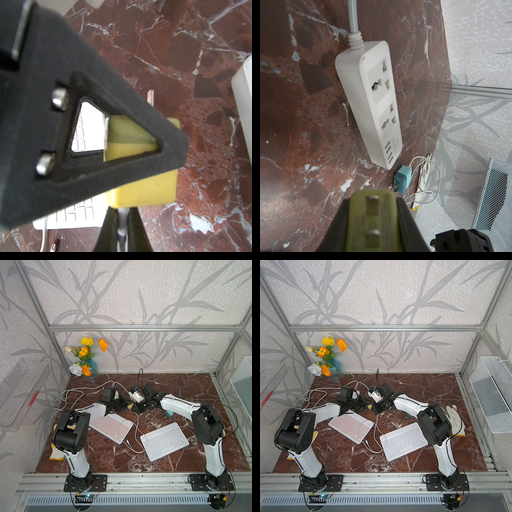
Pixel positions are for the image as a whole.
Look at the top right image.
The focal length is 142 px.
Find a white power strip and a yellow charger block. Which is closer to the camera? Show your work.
White power strip: pixel (369, 104), depth ≈ 13.8 cm
Yellow charger block: pixel (372, 220), depth ≈ 7.5 cm
Depths: 7.5 < 13.8
Answer: yellow charger block
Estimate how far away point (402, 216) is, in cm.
7.5
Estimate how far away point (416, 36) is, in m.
0.25
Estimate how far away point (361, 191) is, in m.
0.08
